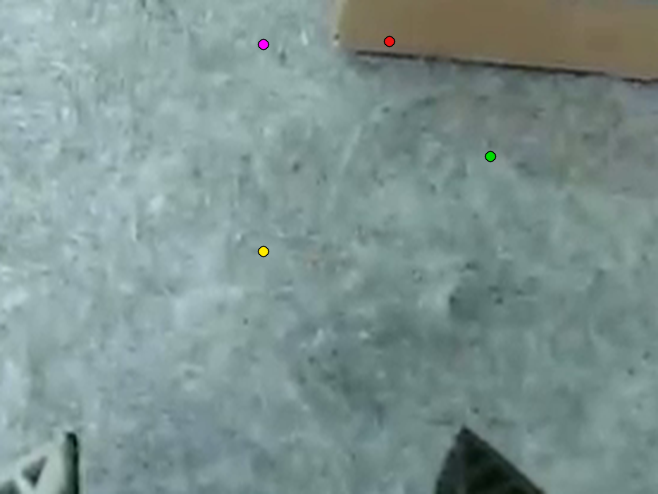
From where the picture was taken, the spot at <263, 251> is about 19.1 cm away.
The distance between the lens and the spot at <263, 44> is 20.9 cm.
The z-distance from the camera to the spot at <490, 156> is 20.5 cm.
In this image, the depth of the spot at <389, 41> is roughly 20.9 cm.
